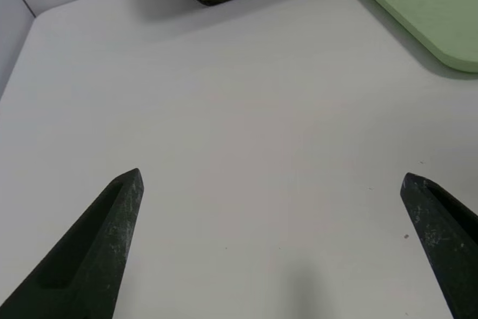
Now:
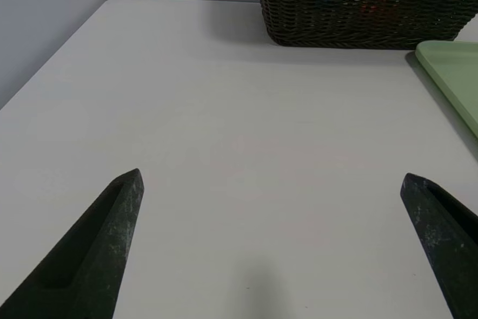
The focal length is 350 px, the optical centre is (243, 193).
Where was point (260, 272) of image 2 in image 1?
[233, 231]
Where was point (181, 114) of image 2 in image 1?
[133, 109]
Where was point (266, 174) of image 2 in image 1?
[221, 141]
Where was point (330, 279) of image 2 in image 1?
[295, 217]
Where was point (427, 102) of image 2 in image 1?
[362, 15]
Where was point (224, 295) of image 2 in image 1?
[207, 261]
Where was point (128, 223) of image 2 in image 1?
on the gripper
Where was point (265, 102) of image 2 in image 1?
[207, 70]
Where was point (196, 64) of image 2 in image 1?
[135, 55]
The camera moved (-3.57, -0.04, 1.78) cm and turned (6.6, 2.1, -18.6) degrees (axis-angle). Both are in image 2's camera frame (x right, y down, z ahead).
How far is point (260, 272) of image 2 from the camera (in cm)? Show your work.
Match in image 1: (233, 231)
Lens distortion: small
Corrected for the turn = (233, 231) rotated by (-6.6, -2.1, 18.6) degrees = (202, 264)
Disparity in x = 202 - 260 = -58 px
Pixels from centre = 202 - 243 = -41 px
Depth = (focal length × move right - pixels from centre × move ahead) / disparity = (350 × (-3.57) - (-41) × 1.78) / (-58) = (-1249.5 - (-72.98)) / (-58) = -1176.52 / (-58) = 20.3 cm
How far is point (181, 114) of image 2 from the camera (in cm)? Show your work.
Match in image 1: (133, 109)
Lens distortion: small
Corrected for the turn = (133, 109) rotated by (-6.6, -2.1, 18.6) degrees = (148, 117)
Disparity in x = 148 - 181 = -33 px
Pixels from centre = 148 - 243 = -95 px
Depth = (focal length × move right - pixels from centre × move ahead) / disparity = (350 × (-3.57) - (-95) × 1.78) / (-33) = (-1249.5 - (-169.1)) / (-33) = -1080.4 / (-33) = 32.7 cm
